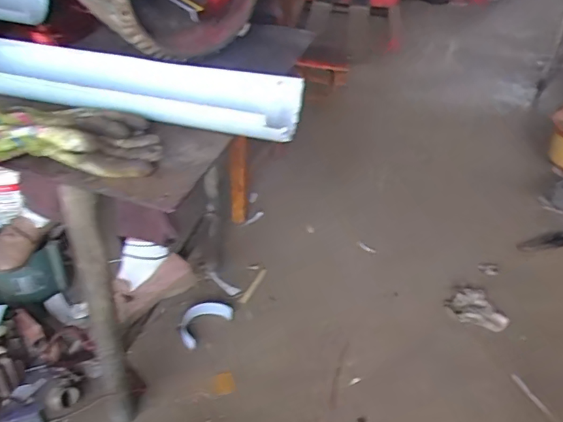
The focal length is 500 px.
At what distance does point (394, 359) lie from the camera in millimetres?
1188

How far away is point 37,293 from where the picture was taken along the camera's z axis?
122.8 cm

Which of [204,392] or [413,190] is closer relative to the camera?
[204,392]

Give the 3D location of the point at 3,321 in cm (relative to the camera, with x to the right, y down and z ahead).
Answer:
(-59.8, 23.8, 107.1)

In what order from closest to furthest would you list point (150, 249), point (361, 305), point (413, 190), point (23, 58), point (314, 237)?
1. point (23, 58)
2. point (150, 249)
3. point (361, 305)
4. point (314, 237)
5. point (413, 190)

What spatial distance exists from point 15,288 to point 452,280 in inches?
43.48

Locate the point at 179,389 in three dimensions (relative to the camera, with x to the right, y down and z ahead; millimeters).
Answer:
(-218, 380, 1070)

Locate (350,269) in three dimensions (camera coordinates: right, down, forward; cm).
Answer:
(19.2, 16.3, 139.9)

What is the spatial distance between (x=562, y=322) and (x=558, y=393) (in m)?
0.232

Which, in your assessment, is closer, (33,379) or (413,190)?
(33,379)

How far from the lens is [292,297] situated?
52.17 inches

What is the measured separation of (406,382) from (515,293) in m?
0.435

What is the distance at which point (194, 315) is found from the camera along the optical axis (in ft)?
4.145

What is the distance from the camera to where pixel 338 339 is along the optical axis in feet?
4.043

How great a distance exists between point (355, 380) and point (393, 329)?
0.195 m

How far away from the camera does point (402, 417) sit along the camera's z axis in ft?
3.490

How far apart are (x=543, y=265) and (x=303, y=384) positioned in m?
0.777

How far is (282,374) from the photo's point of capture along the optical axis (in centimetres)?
114.2

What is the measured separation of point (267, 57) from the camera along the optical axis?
886mm

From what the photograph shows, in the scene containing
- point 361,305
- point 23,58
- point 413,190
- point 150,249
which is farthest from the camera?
point 413,190

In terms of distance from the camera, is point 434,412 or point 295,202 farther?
point 295,202

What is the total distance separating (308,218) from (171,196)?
3.432 ft

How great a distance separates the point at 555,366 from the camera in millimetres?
1179
